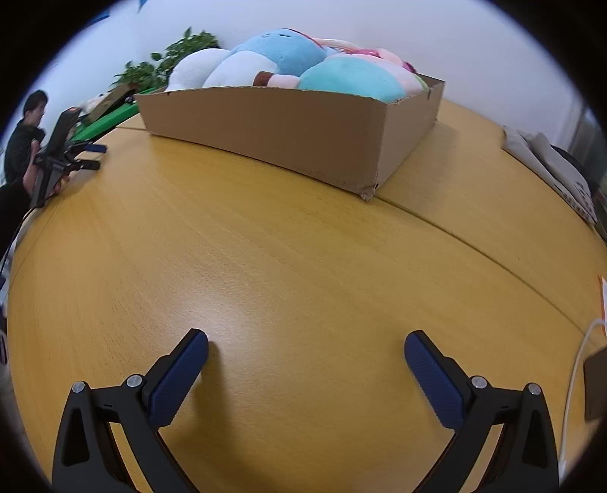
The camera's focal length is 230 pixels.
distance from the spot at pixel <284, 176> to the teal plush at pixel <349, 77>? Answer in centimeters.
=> That's roughly 9.9 cm.
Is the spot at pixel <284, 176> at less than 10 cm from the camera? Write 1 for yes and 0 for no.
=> 0
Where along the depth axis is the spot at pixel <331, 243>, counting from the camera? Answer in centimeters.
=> That's 14.4 cm.
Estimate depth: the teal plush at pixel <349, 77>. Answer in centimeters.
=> It's roughly 12.1 cm from the lens.
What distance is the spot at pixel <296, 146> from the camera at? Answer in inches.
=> Depth: 6.6 in.
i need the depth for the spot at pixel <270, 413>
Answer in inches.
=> Looks like 3.4 in.
